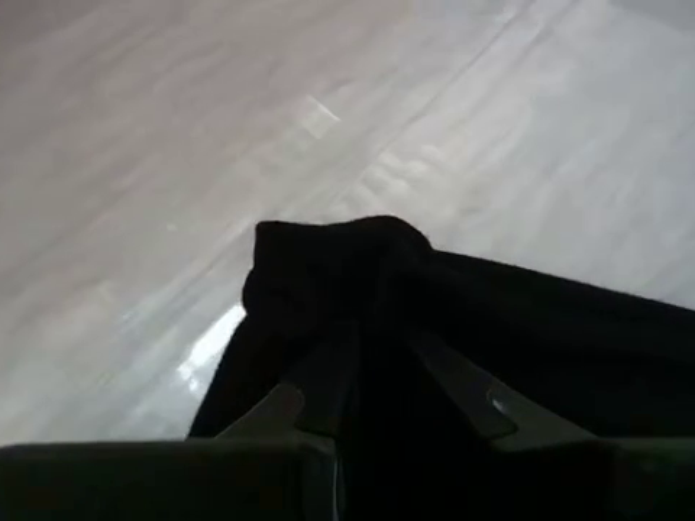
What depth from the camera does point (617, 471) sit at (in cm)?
3.6

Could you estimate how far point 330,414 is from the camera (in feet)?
0.21

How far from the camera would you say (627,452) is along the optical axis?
35 mm

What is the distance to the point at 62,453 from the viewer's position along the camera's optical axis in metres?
0.03

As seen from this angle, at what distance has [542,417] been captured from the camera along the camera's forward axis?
6.3cm

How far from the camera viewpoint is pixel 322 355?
85 mm

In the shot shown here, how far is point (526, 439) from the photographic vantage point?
0.188 feet

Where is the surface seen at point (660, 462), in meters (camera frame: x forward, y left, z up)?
(0.035, -0.023, -0.015)

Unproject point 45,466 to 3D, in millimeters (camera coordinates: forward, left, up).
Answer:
(34, 23, -16)

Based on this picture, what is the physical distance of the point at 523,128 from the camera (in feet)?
0.41

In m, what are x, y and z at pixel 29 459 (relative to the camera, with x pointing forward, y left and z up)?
(0.034, 0.024, -0.015)

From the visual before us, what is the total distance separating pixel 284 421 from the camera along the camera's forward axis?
6.2 cm
